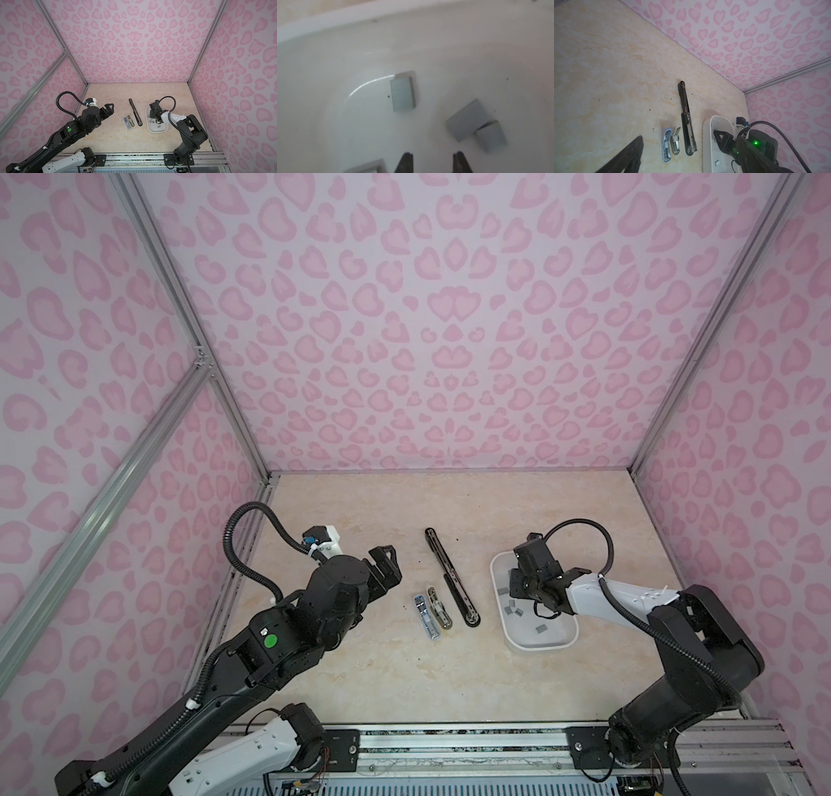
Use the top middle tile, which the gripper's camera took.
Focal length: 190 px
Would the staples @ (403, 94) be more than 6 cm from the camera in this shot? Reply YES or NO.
YES
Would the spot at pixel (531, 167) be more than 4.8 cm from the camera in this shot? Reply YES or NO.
YES
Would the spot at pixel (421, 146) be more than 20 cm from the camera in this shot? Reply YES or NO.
NO
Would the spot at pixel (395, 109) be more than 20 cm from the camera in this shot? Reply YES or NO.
NO
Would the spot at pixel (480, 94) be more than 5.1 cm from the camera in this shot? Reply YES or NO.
YES
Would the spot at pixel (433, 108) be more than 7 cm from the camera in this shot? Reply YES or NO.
YES
